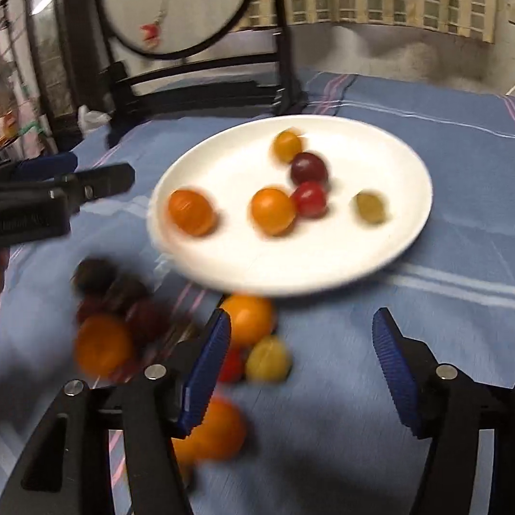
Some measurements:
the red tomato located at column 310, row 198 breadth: 26 mm
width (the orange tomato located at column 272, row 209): 38 mm
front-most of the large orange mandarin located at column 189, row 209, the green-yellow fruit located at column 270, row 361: the green-yellow fruit
